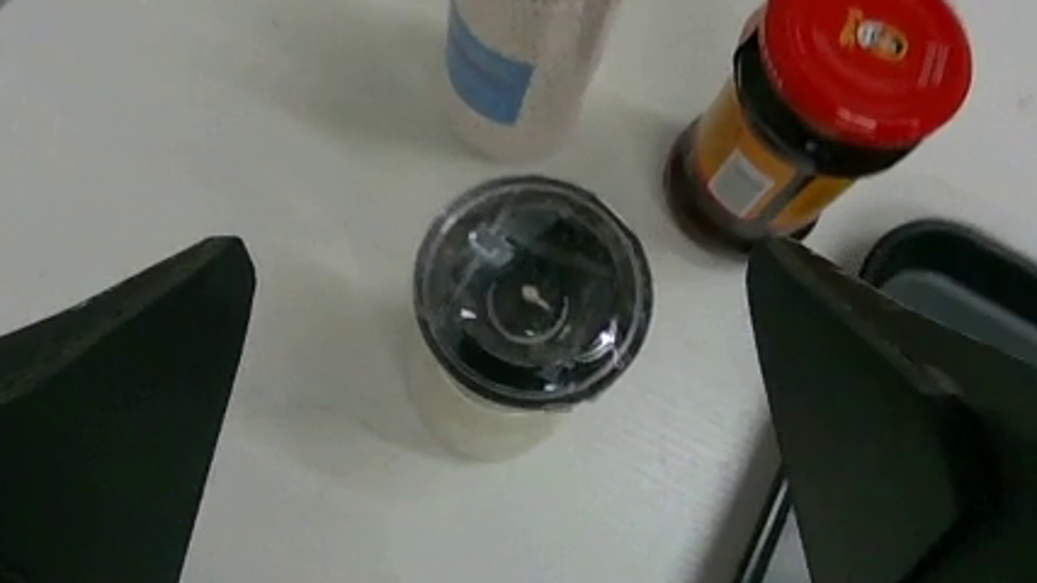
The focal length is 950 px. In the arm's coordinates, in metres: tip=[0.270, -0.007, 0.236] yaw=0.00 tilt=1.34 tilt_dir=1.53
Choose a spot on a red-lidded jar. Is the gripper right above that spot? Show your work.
Red-lidded jar: pixel (853, 54)
Going straight down, the gripper lands at: (414, 466)
Error right in the image ≈ 0.118 m
Error up in the image ≈ 0.100 m
Image right, in the arm's axes = (cos(yaw), sin(yaw)) = (cos(0.00), sin(0.00)) = (1.000, 0.000)
Image up, in the arm's axes = (-sin(yaw), cos(yaw)) = (0.000, 1.000)
Move = error right × image right + error up × image up = 0.118 × (1.000, 0.000) + 0.100 × (0.000, 1.000) = (0.118, 0.100) m
Target = tip + move = (0.270, -0.007) + (0.118, 0.100) = (0.388, 0.093) m
Length of the move = √(0.118² + 0.100²) = 0.155 m
Lined up (within 0.02 m)? 0.155 ≥ 0.02, so no
